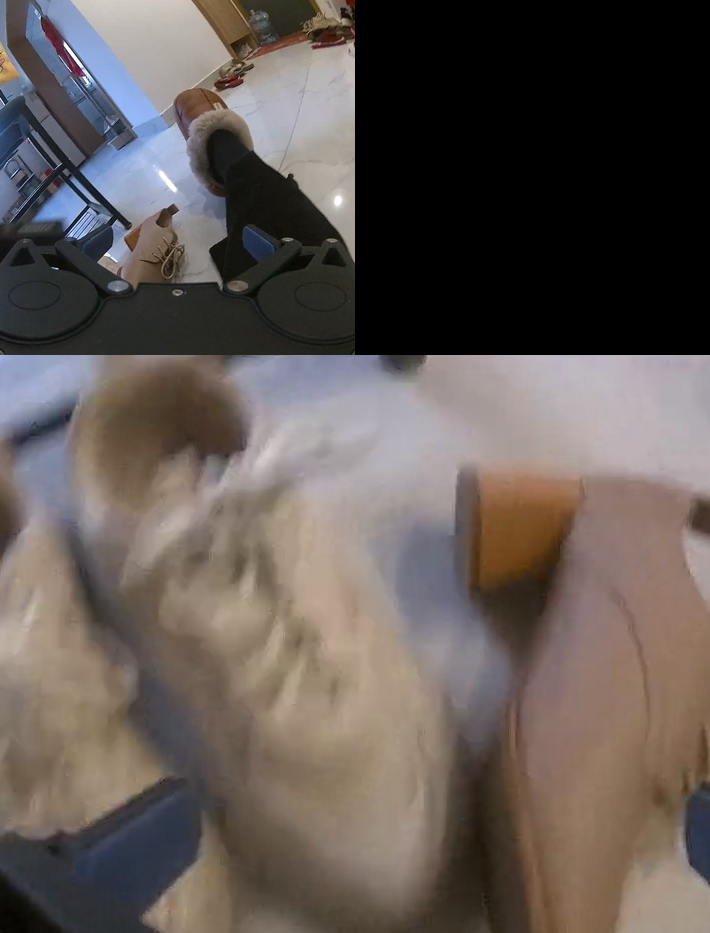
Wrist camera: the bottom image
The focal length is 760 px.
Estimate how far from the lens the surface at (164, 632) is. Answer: 22.7 centimeters.
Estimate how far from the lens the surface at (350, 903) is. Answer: 23.4 centimeters.
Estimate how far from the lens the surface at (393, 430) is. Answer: 37.8 centimeters.
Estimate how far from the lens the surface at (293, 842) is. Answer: 22.9 centimeters.
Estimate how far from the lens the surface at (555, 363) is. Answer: 40.4 centimeters.
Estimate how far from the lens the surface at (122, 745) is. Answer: 24.1 centimeters.
